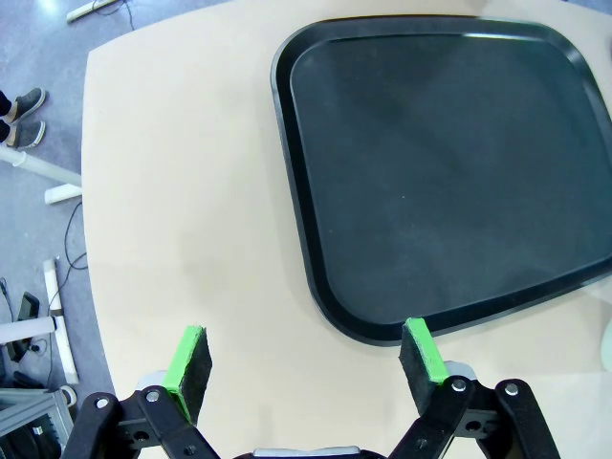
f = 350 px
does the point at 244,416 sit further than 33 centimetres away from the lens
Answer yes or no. No
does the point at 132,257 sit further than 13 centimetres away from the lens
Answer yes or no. Yes
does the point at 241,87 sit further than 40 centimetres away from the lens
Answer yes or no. No
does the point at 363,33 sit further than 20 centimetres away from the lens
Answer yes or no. Yes
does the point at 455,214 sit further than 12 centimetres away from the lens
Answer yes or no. Yes
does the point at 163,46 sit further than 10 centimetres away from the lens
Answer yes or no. Yes
